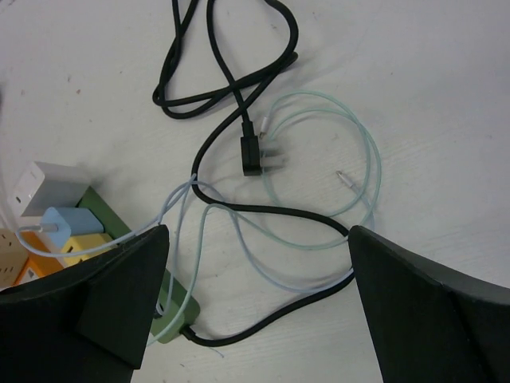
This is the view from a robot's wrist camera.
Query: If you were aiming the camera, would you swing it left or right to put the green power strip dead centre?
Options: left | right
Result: left
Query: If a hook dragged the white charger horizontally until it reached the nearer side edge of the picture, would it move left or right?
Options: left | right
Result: left
